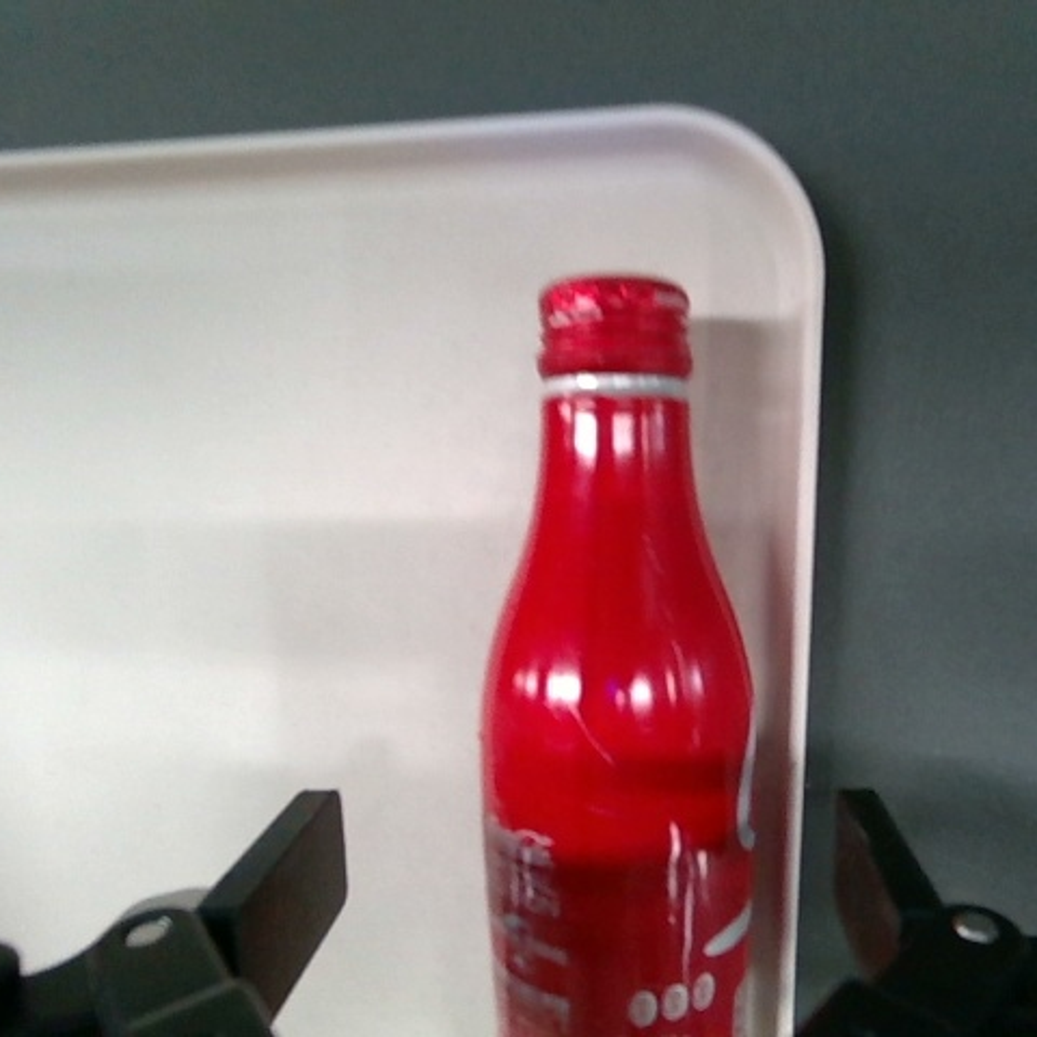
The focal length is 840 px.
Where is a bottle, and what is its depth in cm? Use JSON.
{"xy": [623, 714], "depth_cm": 14.9}
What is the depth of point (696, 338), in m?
0.189
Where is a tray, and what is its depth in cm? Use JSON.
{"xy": [258, 433], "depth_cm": 20.9}
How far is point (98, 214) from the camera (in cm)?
21.5
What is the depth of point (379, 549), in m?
0.206
